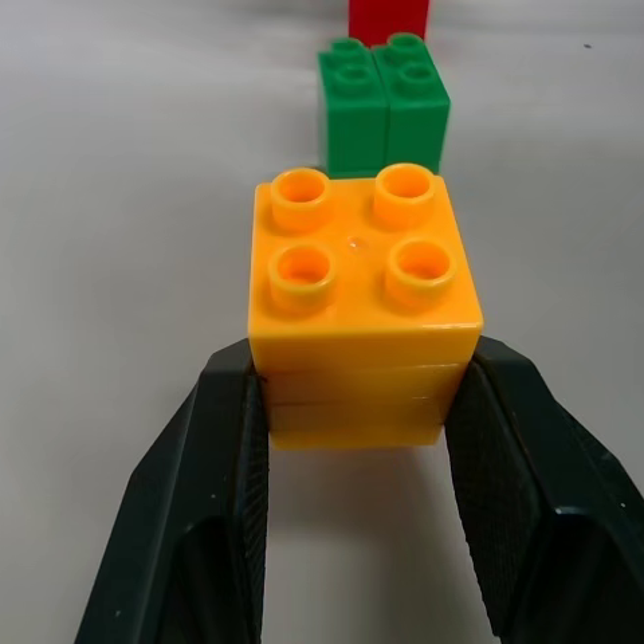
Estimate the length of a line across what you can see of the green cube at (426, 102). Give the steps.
Physical span ≈ 1.7 cm
Endpoints: (388, 106), (449, 100)
Span in the image = sqrt((449 - 388)^2 + (106 - 100)^2) = 61 px
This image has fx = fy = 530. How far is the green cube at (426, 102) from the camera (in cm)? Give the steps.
Depth = focal length * physical span / span in the image = 530 * 1.7 / 61 = 14.8 cm
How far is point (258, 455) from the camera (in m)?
0.077
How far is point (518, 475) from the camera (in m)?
0.063
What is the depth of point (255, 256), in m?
0.084
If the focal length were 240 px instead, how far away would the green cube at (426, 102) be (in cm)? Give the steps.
Depth = focal length * physical span / span in the image = 240 * 1.7 / 61 = 6.7 cm
